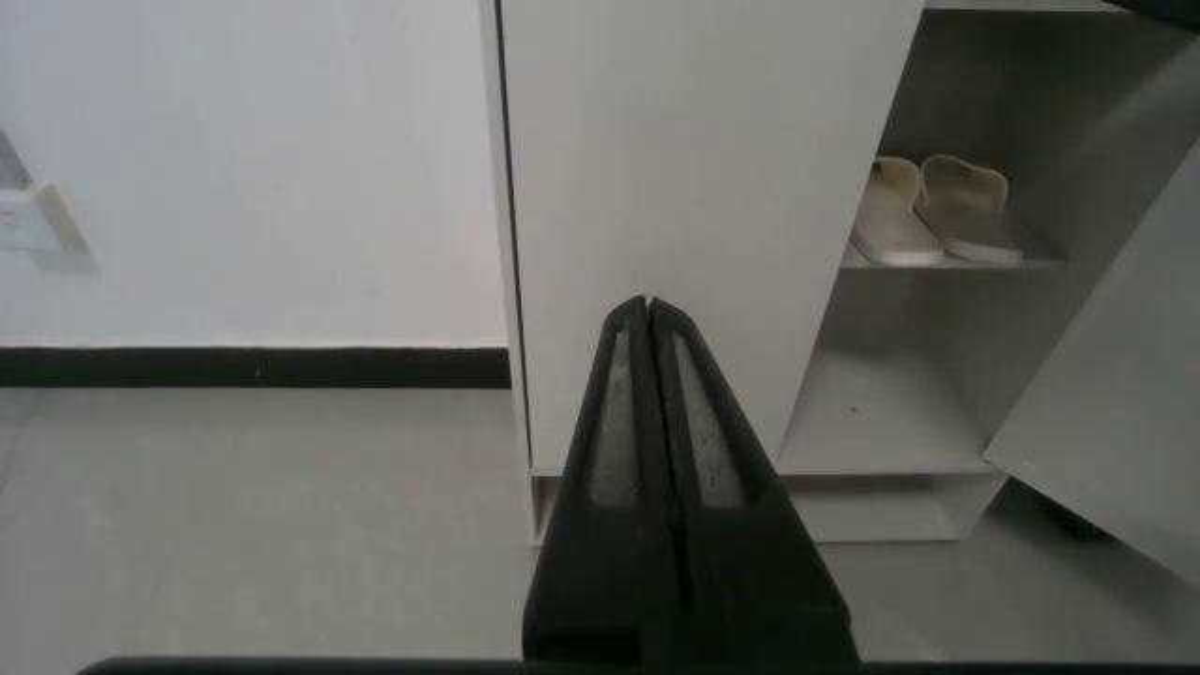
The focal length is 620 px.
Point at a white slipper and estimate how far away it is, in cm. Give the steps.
Location: (964, 188)
Edges: (918, 201), (1007, 214)
Span in pixels = √((1007 - 918)² + (214 - 201)²) = 90 px
Actual span ≈ 9.1 cm
Depth = focal length × actual span / span in pixels = 620 × 9.1 / 90 = 62.7 cm
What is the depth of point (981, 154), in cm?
71.3
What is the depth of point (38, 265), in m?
0.79
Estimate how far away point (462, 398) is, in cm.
91.1
